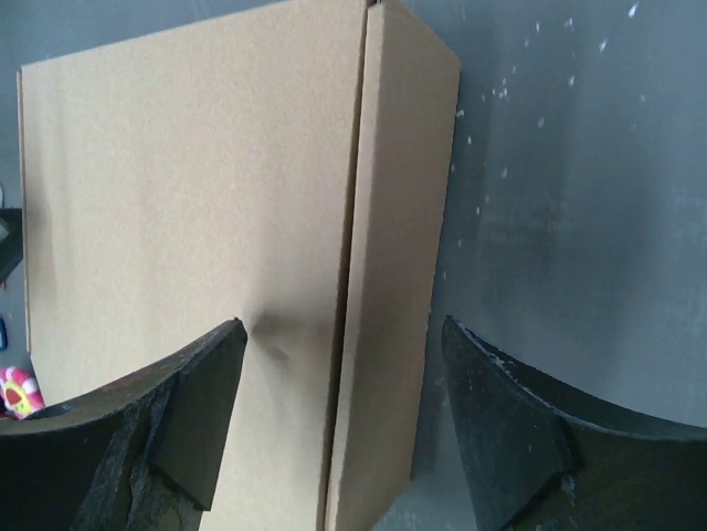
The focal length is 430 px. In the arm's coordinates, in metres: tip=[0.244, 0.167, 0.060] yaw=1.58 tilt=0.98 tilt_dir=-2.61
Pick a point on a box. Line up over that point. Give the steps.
Box: at (244, 165)
Where the gripper would land: (342, 328)
Offset right in the image: about -0.030 m
Offset up in the image: about 0.055 m
Image right, in the arm's axes = (cos(yaw), sin(yaw)) = (cos(1.58), sin(1.58)) = (-0.009, 1.000)
Image up, in the arm's axes = (-sin(yaw), cos(yaw)) = (-1.000, -0.009)
Move = offset right * image right + offset up * image up = -0.030 * (-0.009, 1.000) + 0.055 * (-1.000, -0.009) = (-0.055, -0.030) m
New position = tip + move = (0.244, 0.167) + (-0.055, -0.030) = (0.189, 0.137) m
Length of the move = sqrt((-0.055)^2 + (-0.030)^2) = 0.063 m
Lined up before moving (within 0.02 m)? 0.063 >= 0.02, so no
